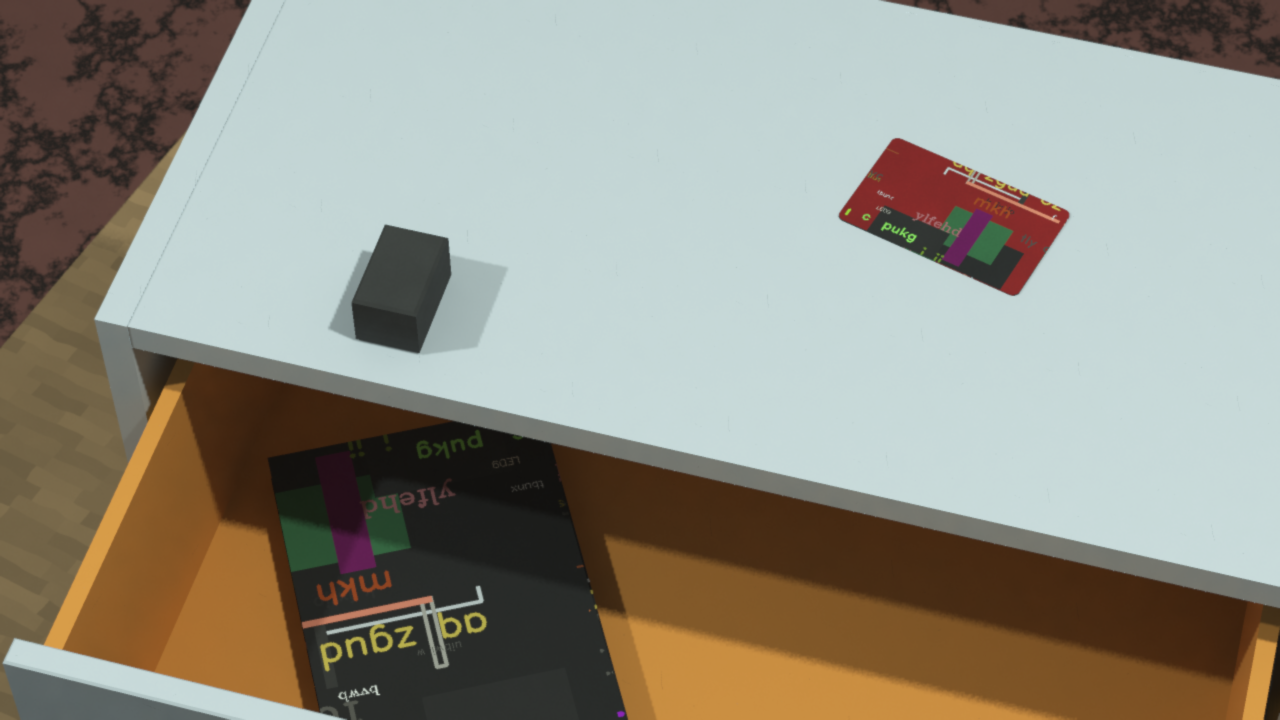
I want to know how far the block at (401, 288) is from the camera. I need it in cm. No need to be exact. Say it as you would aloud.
one hundred twenty-four centimetres

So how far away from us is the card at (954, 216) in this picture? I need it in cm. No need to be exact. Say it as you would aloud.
one hundred thirty centimetres

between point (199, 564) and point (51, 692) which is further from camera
point (199, 564)

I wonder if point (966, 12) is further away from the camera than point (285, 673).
yes

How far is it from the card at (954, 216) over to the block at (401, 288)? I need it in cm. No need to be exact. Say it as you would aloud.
twenty-four centimetres

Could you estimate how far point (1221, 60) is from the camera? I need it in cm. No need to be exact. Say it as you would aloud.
two hundred ninety-nine centimetres

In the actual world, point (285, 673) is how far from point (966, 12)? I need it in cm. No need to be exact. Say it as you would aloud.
one hundred eighty-two centimetres

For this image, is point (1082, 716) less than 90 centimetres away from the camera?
no

